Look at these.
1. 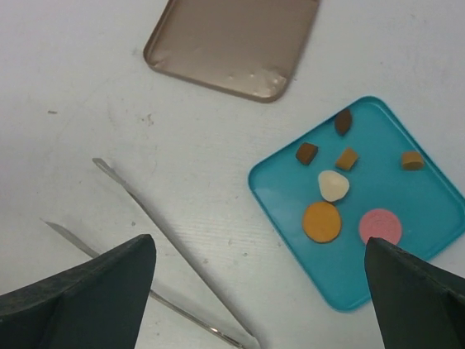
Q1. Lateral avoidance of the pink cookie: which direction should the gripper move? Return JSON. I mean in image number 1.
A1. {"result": "left"}

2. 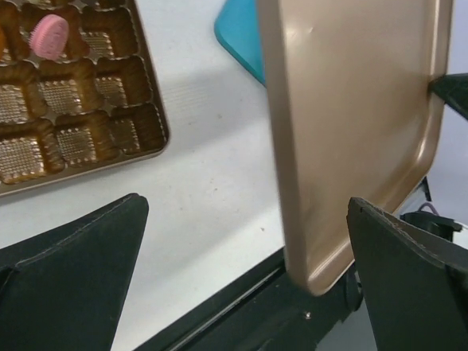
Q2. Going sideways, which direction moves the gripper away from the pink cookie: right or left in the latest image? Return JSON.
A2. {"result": "right"}

